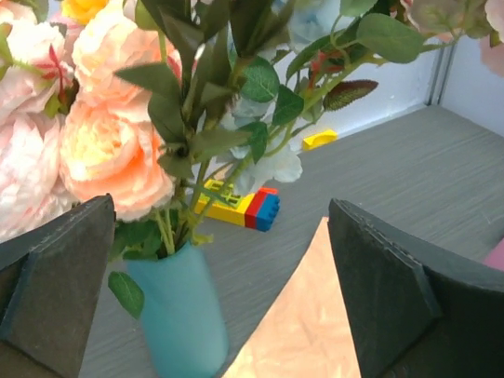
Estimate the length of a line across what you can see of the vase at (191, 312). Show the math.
Real span ≈ 8.8 cm
Edges: (141, 325), (219, 305)
Apparent span = √((219 - 141)² + (325 - 305)²) = 81 px
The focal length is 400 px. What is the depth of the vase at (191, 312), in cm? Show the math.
Distance from the camera = focal length · real span / apparent span = 400 · 8.8 / 81 = 43.5 cm
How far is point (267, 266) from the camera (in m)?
0.62
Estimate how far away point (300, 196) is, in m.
0.74
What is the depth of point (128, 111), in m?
0.21
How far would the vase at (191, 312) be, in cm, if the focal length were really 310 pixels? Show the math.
Distance from the camera = focal length · real span / apparent span = 310 · 8.8 / 81 = 33.7 cm
